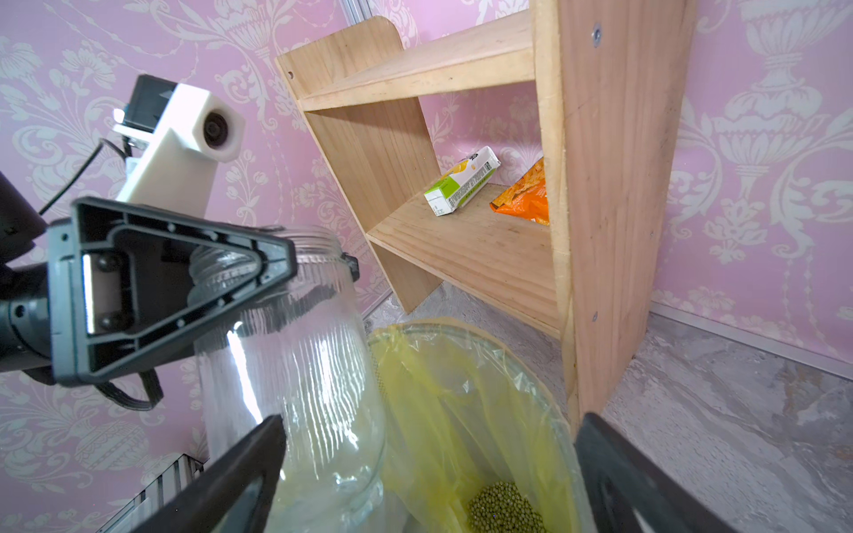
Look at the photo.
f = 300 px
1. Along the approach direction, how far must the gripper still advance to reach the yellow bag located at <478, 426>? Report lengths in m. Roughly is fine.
0.13 m.
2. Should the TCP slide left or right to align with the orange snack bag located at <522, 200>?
Right.
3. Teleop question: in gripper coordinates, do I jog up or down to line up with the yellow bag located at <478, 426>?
Down.
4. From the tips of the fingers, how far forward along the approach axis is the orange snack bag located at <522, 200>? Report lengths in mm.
310 mm.
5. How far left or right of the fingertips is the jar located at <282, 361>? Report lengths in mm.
67 mm to the left.
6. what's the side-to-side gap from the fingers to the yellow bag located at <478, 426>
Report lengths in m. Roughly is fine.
0.05 m to the right.
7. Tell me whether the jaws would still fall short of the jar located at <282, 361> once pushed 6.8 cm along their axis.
No.
